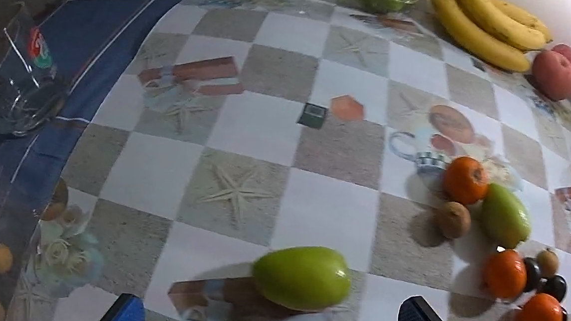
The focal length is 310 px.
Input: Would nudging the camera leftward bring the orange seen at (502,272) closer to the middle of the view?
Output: no
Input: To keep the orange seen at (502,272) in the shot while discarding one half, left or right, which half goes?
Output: left
